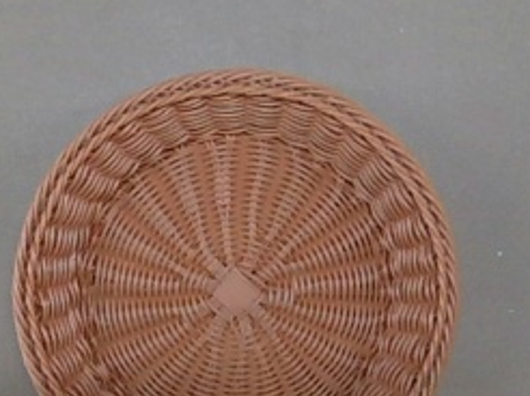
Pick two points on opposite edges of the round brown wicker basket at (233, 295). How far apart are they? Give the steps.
True size: about 28.9 cm
Edge pixels: (14, 290), (455, 290)
Apparent size = 455 - 14 = 441 px
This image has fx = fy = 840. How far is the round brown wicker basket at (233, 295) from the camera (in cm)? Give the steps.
Distance from the camera = focal length * true size / apparent size = 840 * 28.9 / 441 = 55.0 cm
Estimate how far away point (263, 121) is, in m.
0.562
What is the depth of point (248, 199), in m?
0.585
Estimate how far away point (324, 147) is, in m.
0.567
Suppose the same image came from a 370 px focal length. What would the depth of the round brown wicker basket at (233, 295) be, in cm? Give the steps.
Distance from the camera = focal length * true size / apparent size = 370 * 28.9 / 441 = 24.2 cm
